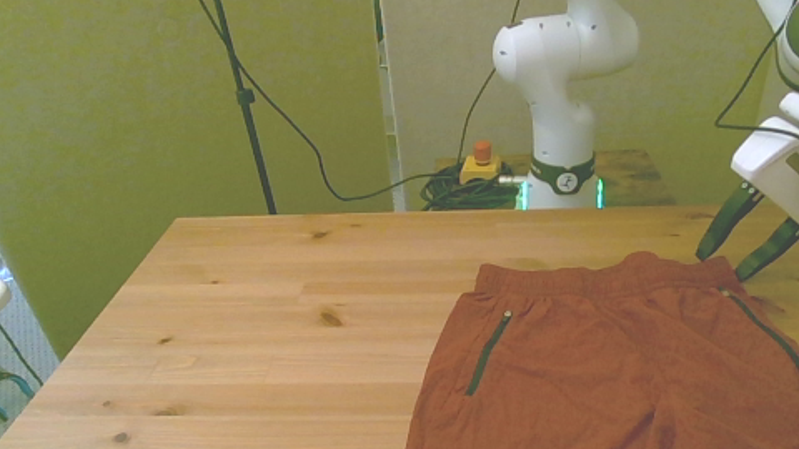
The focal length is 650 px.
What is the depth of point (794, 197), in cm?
72.9
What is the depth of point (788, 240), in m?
0.782
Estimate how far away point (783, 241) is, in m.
0.781
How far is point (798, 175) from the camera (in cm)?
71.1
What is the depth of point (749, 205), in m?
0.723
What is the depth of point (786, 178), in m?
0.707
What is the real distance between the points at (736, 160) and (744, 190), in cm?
4.0
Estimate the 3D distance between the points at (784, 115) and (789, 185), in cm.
7.7
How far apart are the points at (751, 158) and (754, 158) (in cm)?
0.4
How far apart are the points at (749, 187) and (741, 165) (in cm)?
3.5
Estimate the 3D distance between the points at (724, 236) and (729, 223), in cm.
1.7
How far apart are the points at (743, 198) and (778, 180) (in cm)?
4.0
